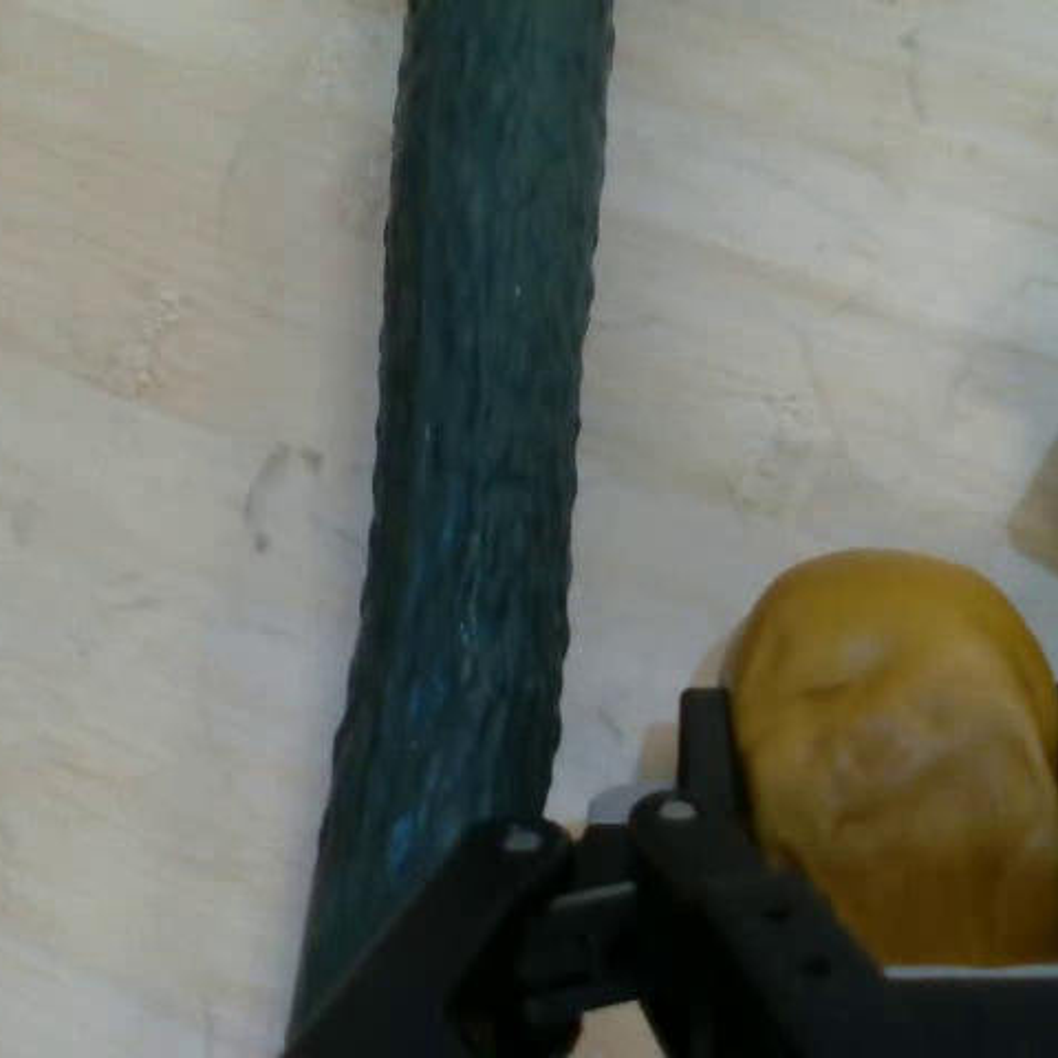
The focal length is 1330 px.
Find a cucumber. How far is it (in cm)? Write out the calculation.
Pixel: (472, 505)
Edge pixels: (374, 504), (569, 526)
Size in pixels = √((569 − 374)² + (526 − 504)²) = 196 px
Real size ≈ 3.3 cm
Depth = focal length × real size / size in pixels = 1330 × 3.3 / 196 = 22.4 cm
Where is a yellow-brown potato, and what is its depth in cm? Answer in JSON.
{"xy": [902, 739], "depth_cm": 15.8}
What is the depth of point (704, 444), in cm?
24.7
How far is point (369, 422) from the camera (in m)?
0.255
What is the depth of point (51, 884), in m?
0.236
